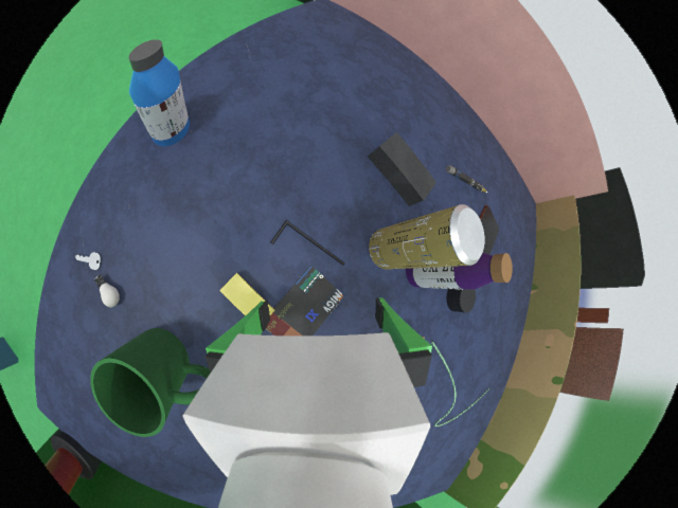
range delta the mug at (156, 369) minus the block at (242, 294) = -9 cm.
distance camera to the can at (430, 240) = 18 cm.
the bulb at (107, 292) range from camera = 14 cm.
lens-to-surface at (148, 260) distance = 18 cm.
